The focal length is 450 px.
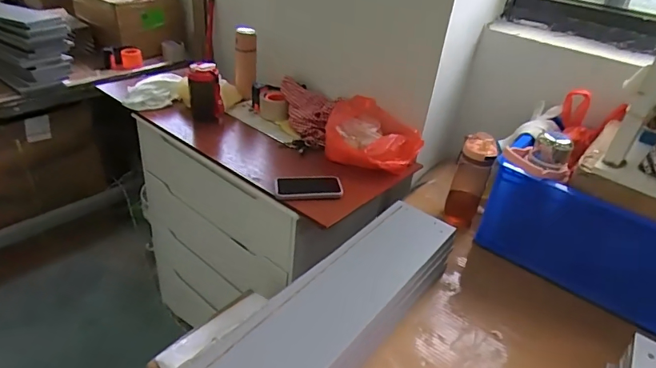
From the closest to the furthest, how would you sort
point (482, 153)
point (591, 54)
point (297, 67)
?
1. point (482, 153)
2. point (591, 54)
3. point (297, 67)

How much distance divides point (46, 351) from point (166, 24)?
1.320 meters

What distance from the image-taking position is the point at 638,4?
105.7cm

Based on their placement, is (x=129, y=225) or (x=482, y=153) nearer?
(x=482, y=153)

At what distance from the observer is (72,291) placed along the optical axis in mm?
1697

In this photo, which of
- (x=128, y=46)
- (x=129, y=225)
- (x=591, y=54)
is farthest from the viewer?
(x=129, y=225)

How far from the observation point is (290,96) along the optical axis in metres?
1.325

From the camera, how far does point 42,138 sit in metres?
1.570

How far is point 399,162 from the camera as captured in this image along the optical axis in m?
1.105

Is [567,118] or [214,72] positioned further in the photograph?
[214,72]

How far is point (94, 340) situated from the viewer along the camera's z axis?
1.681 metres

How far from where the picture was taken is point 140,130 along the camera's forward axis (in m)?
1.339

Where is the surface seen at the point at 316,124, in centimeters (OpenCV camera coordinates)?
(-3.2, -16.8, 125.9)

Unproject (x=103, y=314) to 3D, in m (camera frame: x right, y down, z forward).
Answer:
(-0.868, 0.503, 1.732)

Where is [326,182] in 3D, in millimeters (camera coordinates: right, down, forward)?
(-3, -3, 1062)

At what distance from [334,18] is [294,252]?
73.4 cm

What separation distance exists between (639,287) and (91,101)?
1.755 metres

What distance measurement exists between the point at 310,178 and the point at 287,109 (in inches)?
13.74

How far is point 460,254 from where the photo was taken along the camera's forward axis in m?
1.059

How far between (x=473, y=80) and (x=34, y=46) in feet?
4.346

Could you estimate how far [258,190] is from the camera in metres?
1.058

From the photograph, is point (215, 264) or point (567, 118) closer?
point (567, 118)

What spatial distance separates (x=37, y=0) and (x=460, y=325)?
2325mm
